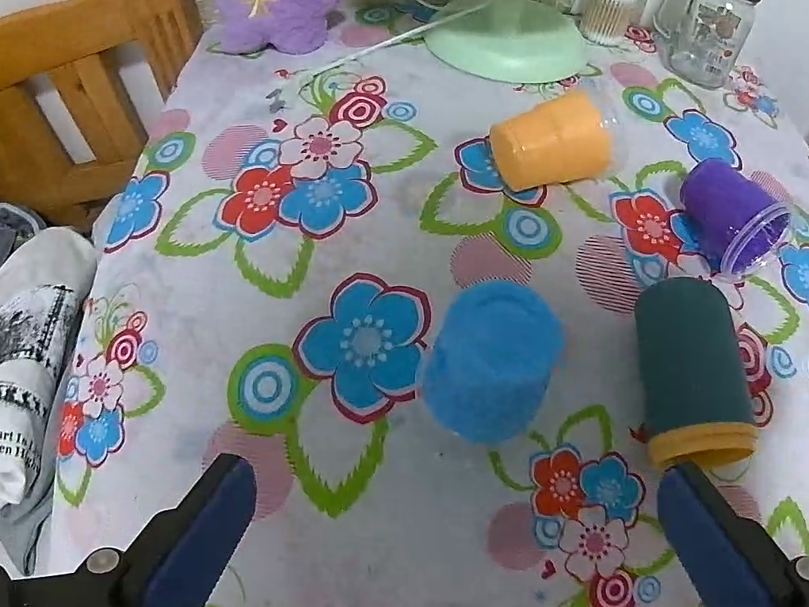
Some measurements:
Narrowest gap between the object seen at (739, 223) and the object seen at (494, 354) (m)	0.166
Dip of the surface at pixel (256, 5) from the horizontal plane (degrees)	80
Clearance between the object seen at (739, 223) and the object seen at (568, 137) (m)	0.065
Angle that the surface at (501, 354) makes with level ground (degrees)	3
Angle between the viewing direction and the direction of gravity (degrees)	29
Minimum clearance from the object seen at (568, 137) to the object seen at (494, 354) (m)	0.129
